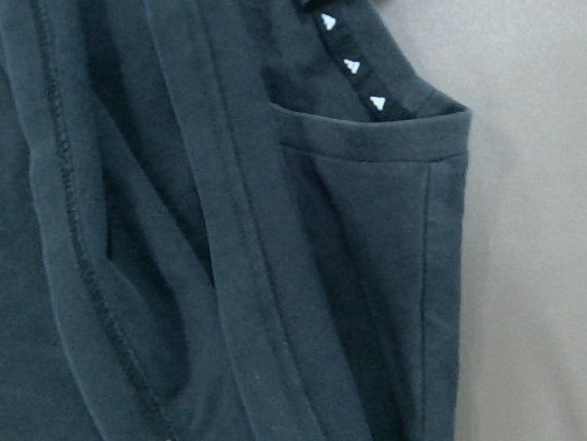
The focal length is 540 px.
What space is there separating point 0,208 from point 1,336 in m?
0.051

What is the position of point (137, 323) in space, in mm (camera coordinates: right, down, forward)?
(-58, 38, 203)

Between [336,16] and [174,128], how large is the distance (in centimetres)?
7.8

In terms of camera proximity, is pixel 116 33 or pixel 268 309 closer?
pixel 268 309

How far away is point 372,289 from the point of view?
0.197 m

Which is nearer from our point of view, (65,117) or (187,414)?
(187,414)

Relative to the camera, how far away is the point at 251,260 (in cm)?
19.6

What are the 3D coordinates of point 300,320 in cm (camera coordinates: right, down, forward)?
(0.3, 3.5, 19.2)

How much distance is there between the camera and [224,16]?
210mm

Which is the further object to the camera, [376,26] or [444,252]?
[376,26]

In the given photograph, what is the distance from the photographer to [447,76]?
0.691 ft

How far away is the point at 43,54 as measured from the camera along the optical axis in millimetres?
222

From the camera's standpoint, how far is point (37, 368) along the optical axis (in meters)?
0.209

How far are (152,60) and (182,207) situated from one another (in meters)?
0.062

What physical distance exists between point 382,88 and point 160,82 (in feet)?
0.290

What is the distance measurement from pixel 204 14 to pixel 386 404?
162 mm

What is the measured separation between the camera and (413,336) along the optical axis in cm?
18.9

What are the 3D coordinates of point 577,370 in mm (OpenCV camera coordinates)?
(101, 54, 191)

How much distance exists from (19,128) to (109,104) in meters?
0.041

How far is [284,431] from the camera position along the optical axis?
0.188 meters

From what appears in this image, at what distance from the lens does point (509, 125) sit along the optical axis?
205 mm
